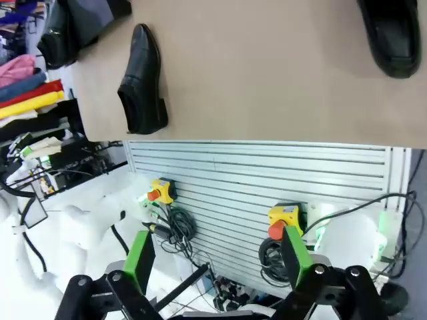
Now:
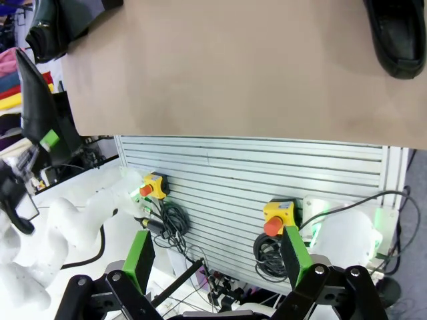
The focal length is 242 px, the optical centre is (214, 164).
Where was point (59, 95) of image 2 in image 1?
[69, 102]
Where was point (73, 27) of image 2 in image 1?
[83, 35]
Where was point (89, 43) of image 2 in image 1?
[99, 51]
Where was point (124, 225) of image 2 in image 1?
[132, 229]
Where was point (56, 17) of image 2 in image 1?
[67, 25]
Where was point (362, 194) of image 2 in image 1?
[366, 197]
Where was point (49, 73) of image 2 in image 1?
[59, 80]
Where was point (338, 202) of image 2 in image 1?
[342, 205]
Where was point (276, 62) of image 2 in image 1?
[278, 67]
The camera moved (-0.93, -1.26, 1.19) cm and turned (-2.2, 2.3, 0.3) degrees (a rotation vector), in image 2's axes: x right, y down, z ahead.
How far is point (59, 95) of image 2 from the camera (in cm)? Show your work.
Same point in image 1: (69, 102)
Lens distortion: too large to triangulate
Depth by eye ≈ 178.8 cm
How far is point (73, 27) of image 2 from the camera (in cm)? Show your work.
Same point in image 1: (83, 35)
Lens distortion: too large to triangulate
Depth by eye ≈ 55.6 cm
